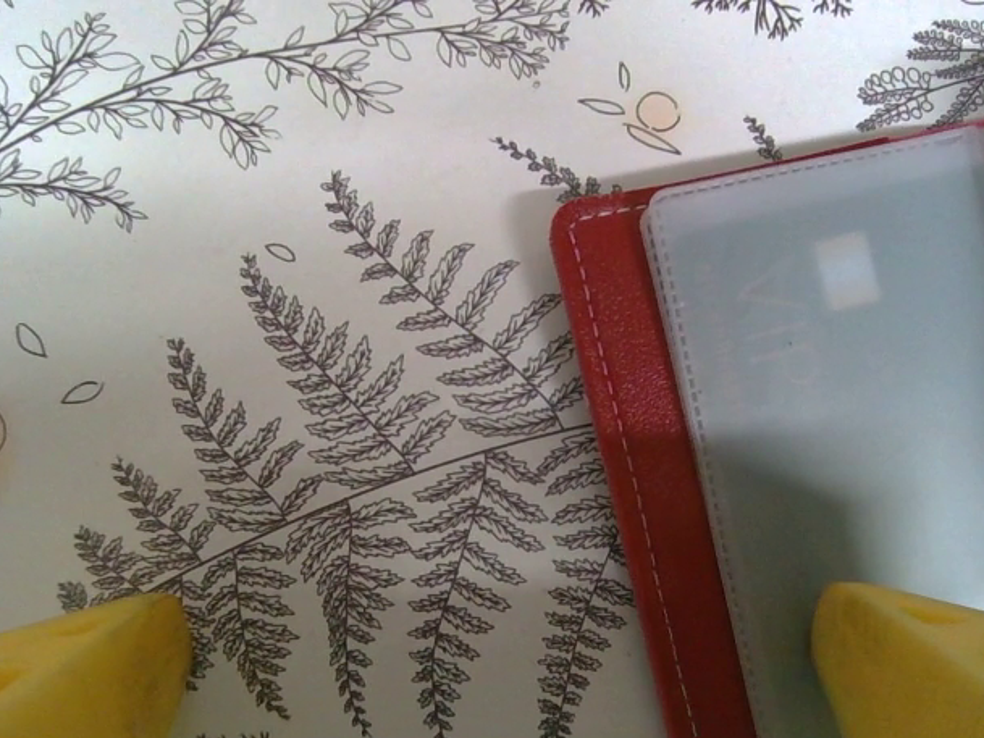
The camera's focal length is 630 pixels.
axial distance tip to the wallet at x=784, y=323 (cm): 2.1
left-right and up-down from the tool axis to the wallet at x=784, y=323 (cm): 4.4 right, 3.9 up
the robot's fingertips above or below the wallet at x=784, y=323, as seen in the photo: below
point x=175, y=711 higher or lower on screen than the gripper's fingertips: lower
